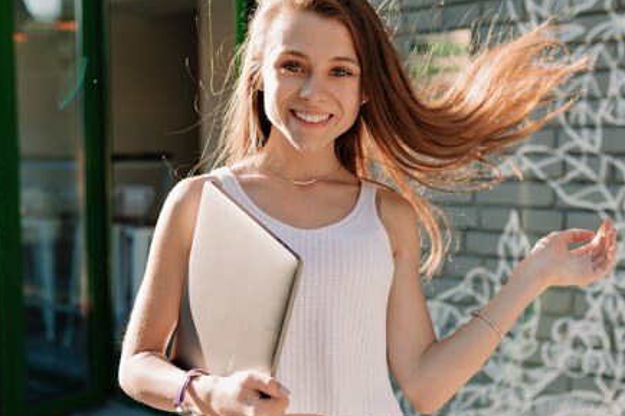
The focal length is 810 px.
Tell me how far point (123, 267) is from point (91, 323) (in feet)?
1.26

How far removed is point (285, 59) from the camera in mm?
1462

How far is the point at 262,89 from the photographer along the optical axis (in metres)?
1.61

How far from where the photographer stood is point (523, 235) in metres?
2.86

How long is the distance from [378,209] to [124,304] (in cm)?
362

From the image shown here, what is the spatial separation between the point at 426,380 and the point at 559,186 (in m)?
1.42

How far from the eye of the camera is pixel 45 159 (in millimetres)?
4613

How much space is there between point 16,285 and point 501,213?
2.72m

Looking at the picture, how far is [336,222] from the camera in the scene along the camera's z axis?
1551 millimetres

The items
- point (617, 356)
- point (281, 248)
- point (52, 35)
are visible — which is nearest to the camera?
point (281, 248)

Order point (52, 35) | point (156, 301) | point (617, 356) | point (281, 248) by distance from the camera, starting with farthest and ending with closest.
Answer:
point (52, 35) > point (617, 356) > point (156, 301) > point (281, 248)

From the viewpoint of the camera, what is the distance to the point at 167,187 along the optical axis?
5.10 meters

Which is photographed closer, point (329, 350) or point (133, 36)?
point (329, 350)

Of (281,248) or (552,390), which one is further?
(552,390)

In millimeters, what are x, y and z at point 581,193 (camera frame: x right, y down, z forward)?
(905, -49, 2721)

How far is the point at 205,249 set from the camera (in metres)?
1.36

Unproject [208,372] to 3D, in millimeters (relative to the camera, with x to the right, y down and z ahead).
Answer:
(-175, 275, 1348)

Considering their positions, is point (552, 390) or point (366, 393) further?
point (552, 390)

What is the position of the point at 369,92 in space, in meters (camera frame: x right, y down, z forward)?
(0.11, -0.23, 1.57)

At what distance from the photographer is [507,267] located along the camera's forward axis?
9.50 ft

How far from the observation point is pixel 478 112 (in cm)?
182

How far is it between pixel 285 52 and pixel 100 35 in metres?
3.58

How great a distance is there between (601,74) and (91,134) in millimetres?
3113
